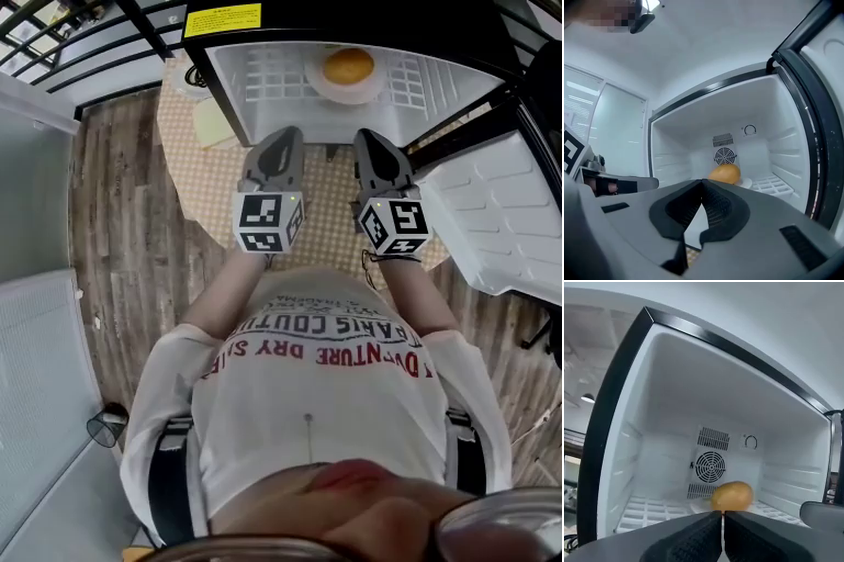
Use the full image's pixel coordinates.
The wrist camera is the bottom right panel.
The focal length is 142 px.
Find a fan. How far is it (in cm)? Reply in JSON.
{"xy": [710, 464], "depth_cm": 37.4}
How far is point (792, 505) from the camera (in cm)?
31.7
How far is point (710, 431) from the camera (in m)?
0.378
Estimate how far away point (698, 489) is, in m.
0.359
